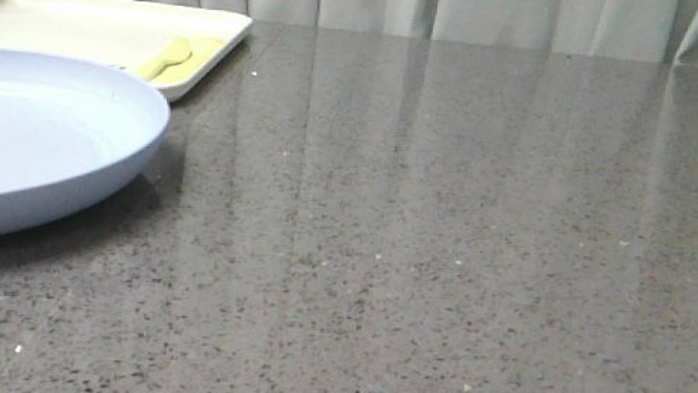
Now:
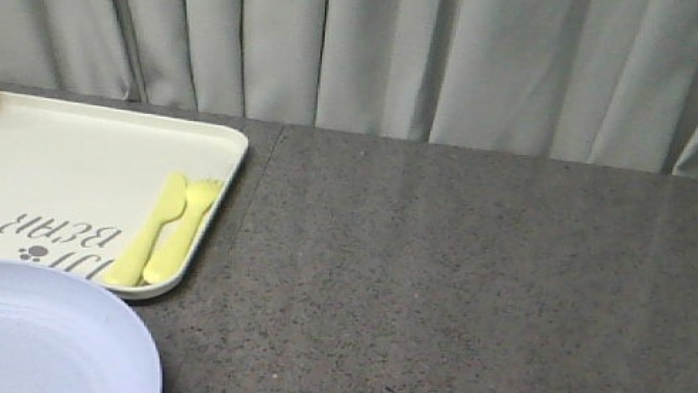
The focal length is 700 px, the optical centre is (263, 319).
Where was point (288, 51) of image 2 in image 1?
out of view
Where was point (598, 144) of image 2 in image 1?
[598, 37]
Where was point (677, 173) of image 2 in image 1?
[678, 62]
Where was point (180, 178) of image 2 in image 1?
[183, 40]
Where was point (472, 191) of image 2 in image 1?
[476, 65]
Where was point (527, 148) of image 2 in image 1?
[528, 43]
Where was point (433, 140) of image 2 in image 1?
[435, 37]
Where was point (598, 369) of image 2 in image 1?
[614, 163]
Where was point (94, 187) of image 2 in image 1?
[99, 45]
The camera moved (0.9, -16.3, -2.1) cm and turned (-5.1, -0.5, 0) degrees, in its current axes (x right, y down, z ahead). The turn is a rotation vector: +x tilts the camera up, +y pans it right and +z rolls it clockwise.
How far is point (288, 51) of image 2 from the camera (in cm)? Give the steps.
Match in image 1: out of view, so can't triangulate
Estimated depth ~ 65.8 cm
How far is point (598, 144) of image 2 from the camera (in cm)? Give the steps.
Match in image 1: (598, 37)
Lens distortion: small
With the camera's turn undone = (598, 37) rotated by (5.1, 0.5, 0) degrees = (620, -40)
Shift in y = -40 - 144 = -184 px
Pixels from centre = -40 - 319 = -359 px
Depth = (focal length * move down - pixels from centre * move ahead) / shift = (700 * (-16.3) - (-359) * (-2.1)) / (-184) = (-11410 - 753.9) / (-184) = -12163.9 / (-184) = 66.1 cm
